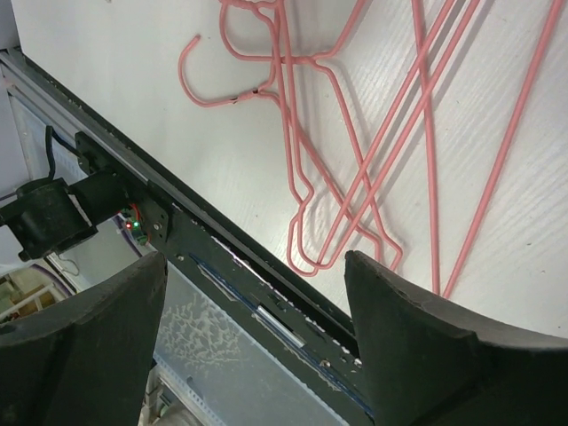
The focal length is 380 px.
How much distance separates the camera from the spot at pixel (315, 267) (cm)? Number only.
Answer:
34.9
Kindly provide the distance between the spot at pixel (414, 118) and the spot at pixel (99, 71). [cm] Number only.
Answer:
37.3
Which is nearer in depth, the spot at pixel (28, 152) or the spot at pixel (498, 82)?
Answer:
spot at pixel (498, 82)
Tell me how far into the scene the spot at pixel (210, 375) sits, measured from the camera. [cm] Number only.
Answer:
66.5
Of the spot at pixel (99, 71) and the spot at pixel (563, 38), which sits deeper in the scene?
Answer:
spot at pixel (99, 71)
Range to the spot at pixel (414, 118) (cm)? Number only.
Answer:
23.6
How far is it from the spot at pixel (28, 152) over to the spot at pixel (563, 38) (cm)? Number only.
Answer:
79.2
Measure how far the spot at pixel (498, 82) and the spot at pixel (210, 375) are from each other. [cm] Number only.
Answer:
62.4
